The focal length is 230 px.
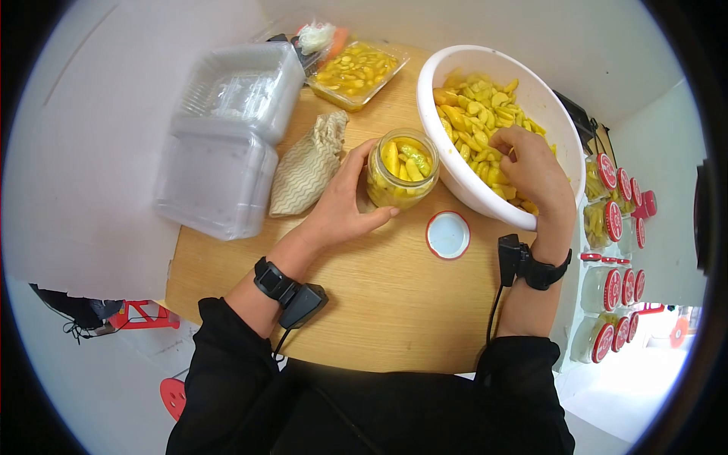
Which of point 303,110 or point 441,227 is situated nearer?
point 441,227

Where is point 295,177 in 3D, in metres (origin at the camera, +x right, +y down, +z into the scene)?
(-0.087, -0.058, 0.319)

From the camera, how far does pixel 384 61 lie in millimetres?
359

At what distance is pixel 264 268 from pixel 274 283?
0.073 feet

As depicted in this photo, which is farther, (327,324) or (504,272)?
(327,324)

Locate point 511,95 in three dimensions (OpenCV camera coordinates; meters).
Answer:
(0.294, -0.236, 0.326)

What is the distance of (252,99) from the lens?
0.286 metres

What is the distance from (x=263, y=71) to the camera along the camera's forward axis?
0.285m

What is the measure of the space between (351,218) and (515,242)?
211mm

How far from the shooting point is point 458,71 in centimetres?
31.0

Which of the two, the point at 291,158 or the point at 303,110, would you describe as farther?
the point at 303,110

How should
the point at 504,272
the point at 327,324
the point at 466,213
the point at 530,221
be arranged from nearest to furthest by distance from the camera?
the point at 530,221 < the point at 504,272 < the point at 327,324 < the point at 466,213

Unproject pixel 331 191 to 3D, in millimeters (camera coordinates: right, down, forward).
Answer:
(-31, -32, 275)

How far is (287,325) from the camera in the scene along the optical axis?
0.264 meters

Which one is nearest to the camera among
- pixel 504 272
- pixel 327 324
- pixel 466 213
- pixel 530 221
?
pixel 530 221

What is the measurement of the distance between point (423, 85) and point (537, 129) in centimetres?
27.0

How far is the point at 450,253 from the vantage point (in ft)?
1.077

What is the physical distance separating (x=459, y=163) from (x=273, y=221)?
261 millimetres

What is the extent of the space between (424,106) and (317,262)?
24.9 centimetres

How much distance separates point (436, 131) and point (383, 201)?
0.354 feet

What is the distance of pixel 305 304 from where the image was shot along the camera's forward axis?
0.860ft

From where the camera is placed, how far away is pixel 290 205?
31.4cm

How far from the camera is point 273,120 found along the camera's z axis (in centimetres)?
27.1
